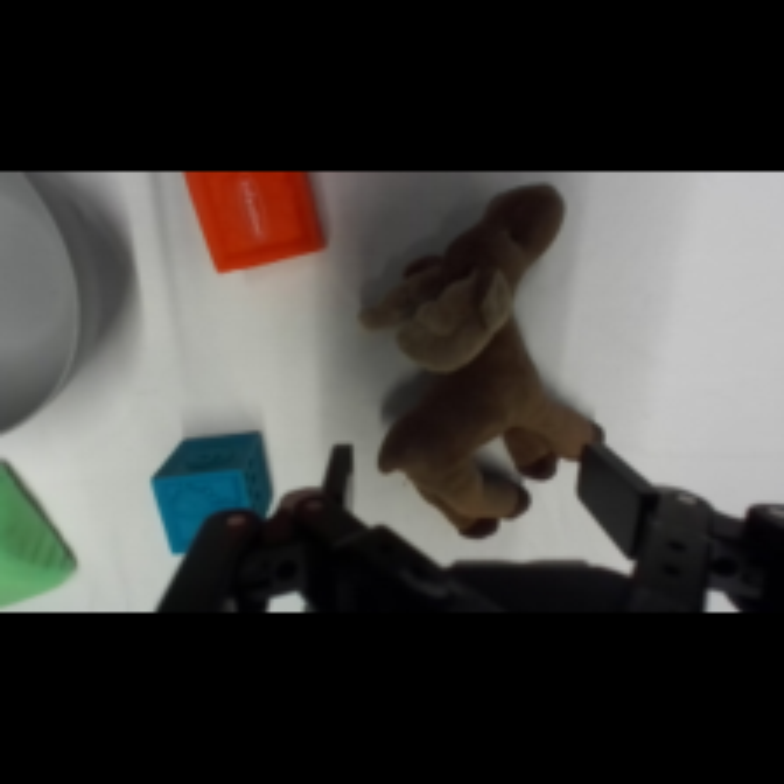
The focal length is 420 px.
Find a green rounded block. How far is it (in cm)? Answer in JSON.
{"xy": [26, 540], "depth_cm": 29.2}
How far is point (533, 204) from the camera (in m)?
0.224
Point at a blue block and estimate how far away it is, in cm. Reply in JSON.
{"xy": [211, 488], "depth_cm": 25.8}
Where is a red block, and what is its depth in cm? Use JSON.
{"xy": [257, 215], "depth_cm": 21.1}
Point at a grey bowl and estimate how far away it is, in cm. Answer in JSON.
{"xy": [54, 299], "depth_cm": 26.5}
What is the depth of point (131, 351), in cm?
27.8
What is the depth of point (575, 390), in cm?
30.4
